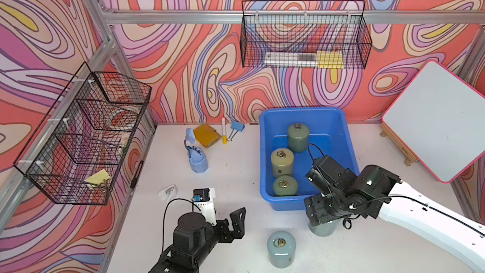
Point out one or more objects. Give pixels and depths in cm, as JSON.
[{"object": "white board pink frame", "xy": [442, 131], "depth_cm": 98.8}, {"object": "yellow box in basket", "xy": [325, 59], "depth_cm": 83.6}, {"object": "yellow sponge in basket", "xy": [101, 175], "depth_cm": 72.7}, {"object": "wooden board easel", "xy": [409, 156], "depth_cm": 106.7}, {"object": "blue small clip", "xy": [236, 126], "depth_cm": 121.8}, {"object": "green tea canister front", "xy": [283, 184], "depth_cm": 92.5}]
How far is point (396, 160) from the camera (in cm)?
111.4
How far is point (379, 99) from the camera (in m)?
1.17
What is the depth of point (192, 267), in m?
0.61
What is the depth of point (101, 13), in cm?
87.8
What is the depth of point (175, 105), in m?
1.20
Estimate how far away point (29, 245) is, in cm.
66.6
